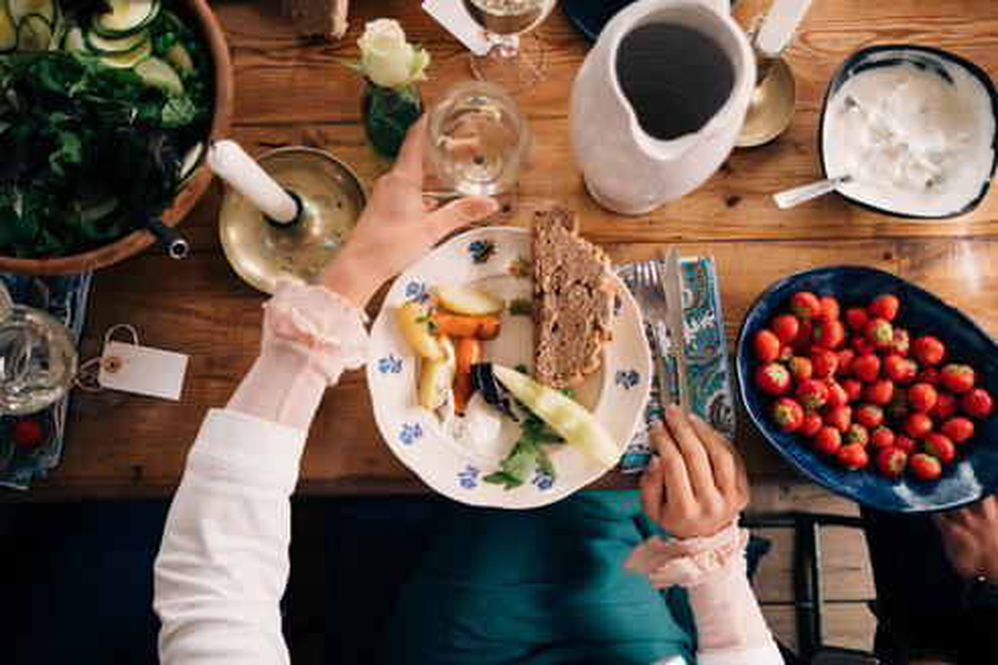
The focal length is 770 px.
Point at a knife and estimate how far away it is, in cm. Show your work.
Position in the image: (676, 321)
Edge pixels: (670, 246), (684, 412)
Apparent span = sqrt((684 - 670)**2 + (412 - 246)**2) = 167 px
Physical span ~ 14.7 cm
Depth = focal length * physical span / apparent span = 770 * 14.7 / 167 = 67.8 cm
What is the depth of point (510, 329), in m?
0.680
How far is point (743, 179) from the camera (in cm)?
71.1
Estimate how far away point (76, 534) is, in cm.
82.5
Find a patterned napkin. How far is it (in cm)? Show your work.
Position in the image: (696, 357)
Edge pixels: (644, 467), (704, 256)
Apparent span = sqrt((704 - 644)**2 + (467 - 256)**2) = 219 px
Physical span ~ 19.7 cm
Depth = focal length * physical span / apparent span = 770 * 19.7 / 219 = 69.3 cm
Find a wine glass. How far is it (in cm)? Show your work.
Position in the image: (479, 142)
Edge pixels: (461, 82), (500, 219)
Apparent span = sqrt((500 - 461)**2 + (219 - 82)**2) = 142 px
Physical span ~ 12.5 cm
Depth = focal length * physical span / apparent span = 770 * 12.5 / 142 = 67.8 cm
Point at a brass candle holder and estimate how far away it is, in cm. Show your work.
Position in the image: (299, 234)
Edge pixels: (238, 272), (347, 167)
Apparent span = sqrt((347 - 238)**2 + (272 - 167)**2) = 151 px
Physical span ~ 13.7 cm
Depth = focal length * physical span / apparent span = 770 * 13.7 / 151 = 69.9 cm
